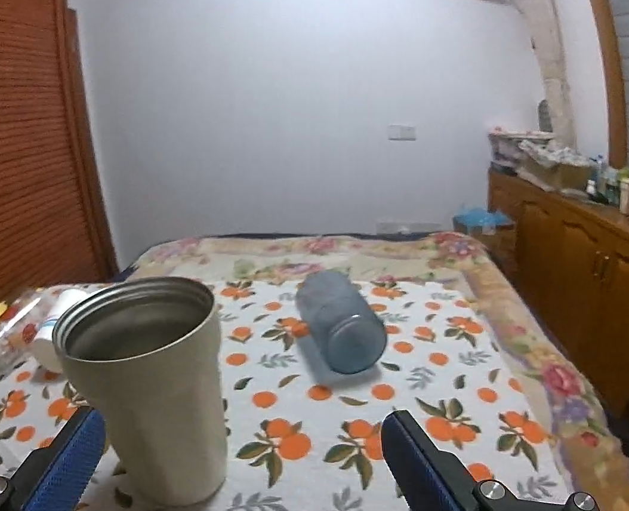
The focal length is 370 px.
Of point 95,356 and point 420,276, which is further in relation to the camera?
point 420,276

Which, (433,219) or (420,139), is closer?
(420,139)

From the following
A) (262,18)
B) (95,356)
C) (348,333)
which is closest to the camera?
(95,356)

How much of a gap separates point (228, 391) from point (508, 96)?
8.306 ft

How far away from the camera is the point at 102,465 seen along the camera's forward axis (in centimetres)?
21.1

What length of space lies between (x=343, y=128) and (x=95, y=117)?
165.2cm

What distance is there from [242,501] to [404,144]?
2257 millimetres

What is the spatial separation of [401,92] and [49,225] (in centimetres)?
200.2

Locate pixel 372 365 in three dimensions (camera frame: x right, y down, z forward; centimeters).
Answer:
(5.9, 10.4, 34.4)

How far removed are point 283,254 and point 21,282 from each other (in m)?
0.942

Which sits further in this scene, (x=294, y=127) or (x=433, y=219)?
(x=433, y=219)

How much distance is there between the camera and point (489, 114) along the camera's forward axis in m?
2.095

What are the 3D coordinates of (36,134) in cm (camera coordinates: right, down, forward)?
(-90.0, -45.7, 93.5)

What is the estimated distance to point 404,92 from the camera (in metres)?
2.078

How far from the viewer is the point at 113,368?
0.134 meters

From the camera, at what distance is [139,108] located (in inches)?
82.08

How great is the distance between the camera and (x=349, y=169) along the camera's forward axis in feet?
7.399

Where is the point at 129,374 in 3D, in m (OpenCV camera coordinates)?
(-0.079, 0.050, 0.137)

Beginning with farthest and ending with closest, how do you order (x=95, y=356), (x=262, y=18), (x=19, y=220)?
(x=262, y=18), (x=19, y=220), (x=95, y=356)

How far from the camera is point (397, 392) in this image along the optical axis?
30.7cm

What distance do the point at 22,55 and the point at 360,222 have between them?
6.705 ft

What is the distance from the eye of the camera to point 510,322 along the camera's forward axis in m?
0.896

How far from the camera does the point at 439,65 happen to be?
2.005 m
